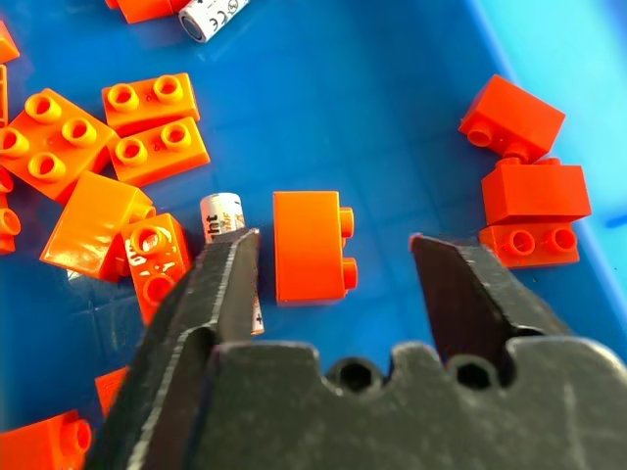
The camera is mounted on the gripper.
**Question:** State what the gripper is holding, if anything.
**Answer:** nothing; its jaws are open

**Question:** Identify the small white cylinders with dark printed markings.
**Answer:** They look like batteries

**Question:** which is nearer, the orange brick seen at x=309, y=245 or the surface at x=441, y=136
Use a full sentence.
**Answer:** Measured from the camera, the closer of the orange brick seen at x=309, y=245 and the surface at x=441, y=136 is the orange brick seen at x=309, y=245.

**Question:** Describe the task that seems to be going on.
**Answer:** picking toy bricks from a bin

